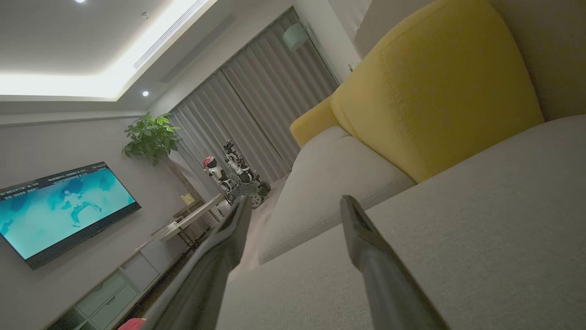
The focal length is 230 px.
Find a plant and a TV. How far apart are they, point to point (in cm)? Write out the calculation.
Plant: pixel (153, 135), depth ≈ 322.1 cm
TV: pixel (59, 206), depth ≈ 205.3 cm
Gap across the image ≈ 92.5 cm
Depth gap = 322.1 − 205.3 = 116.8 cm
Distance = √(gap across the image² + depth gap²) = √(92.5² + 116.8²) = 149.0 cm
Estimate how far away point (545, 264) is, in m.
0.201
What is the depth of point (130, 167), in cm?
304.3
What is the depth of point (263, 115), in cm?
375.6
